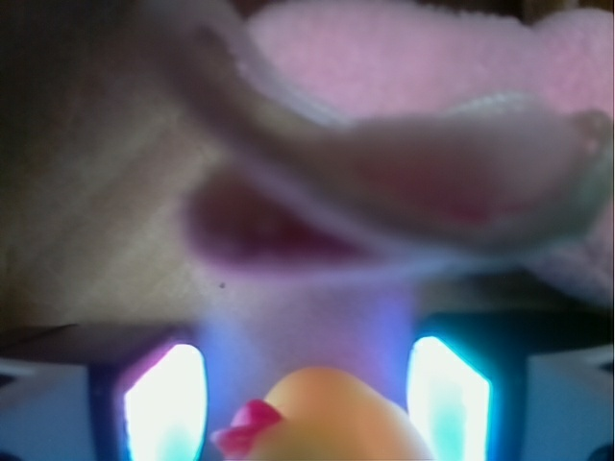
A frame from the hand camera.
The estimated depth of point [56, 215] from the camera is 6.7 centimeters.
